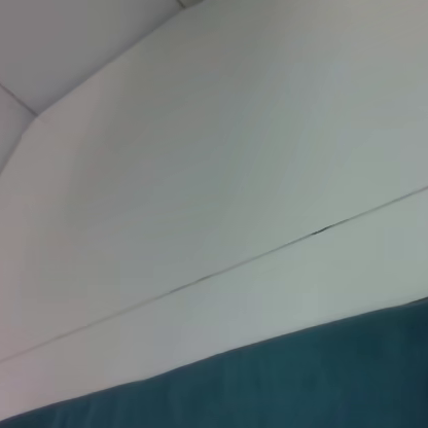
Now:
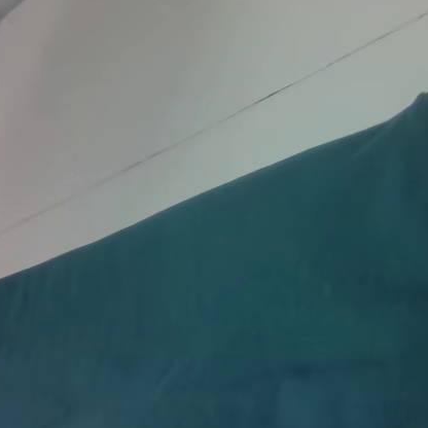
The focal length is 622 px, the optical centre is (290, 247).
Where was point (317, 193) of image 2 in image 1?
[392, 356]
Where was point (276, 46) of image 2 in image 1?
[328, 179]
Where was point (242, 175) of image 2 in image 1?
[300, 318]
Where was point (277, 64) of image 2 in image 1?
[330, 198]
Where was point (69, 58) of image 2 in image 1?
[106, 167]
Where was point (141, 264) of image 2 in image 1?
[191, 411]
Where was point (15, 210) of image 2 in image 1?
[50, 328]
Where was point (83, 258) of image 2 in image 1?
[127, 396]
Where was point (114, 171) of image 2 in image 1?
[158, 296]
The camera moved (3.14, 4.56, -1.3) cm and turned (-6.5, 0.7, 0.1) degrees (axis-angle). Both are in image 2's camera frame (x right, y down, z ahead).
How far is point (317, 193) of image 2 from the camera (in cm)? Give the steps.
In image 1: (392, 356)
Lens distortion: small
Without the rotation = (392, 356) rotated by (6.5, -0.7, -0.1) degrees = (383, 284)
Disparity in y = 284 - 193 = 91 px
Pixels from centre = 284 - 247 = 37 px
Depth = (focal length * move down - pixels from centre * move ahead) / disparity = (622 * 4.56 - 37 * (-1.3)) / 91 = (2836.32 - (-48.1)) / 91 = 2884.42 / 91 = 31.7 cm
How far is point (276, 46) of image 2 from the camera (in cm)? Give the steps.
In image 1: (328, 179)
Lens distortion: small
Without the rotation = (328, 179) rotated by (6.5, -0.7, -0.1) degrees = (321, 106)
Disparity in y = 106 - 46 = 60 px
Pixels from centre = 106 - 247 = -141 px
Depth = (focal length * move down - pixels from centre * move ahead) / disparity = (622 * 4.56 - (-141) * (-1.3)) / 60 = (2836.32 - 183.3) / 60 = 2653.02 / 60 = 44.2 cm
